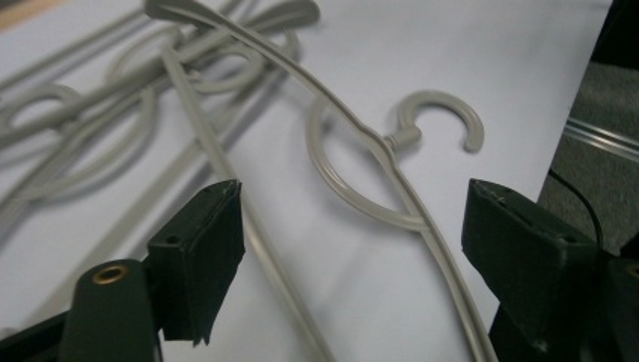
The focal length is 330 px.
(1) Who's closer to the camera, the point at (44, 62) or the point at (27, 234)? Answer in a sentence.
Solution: Of the point at (27, 234) and the point at (44, 62), the one nearer the lens is the point at (27, 234).
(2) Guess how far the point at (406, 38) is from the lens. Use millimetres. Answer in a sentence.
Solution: Relative to the camera, the point at (406, 38) sits at a depth of 308mm.
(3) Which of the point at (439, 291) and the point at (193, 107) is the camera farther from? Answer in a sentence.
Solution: For the point at (439, 291) versus the point at (193, 107), the deeper object is the point at (193, 107).
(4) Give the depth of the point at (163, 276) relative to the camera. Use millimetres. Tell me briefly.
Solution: The point at (163, 276) lies at roughly 67mm from the camera.
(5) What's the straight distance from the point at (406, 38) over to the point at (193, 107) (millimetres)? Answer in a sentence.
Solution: The 3D distance between the point at (406, 38) and the point at (193, 107) comes to 204mm.
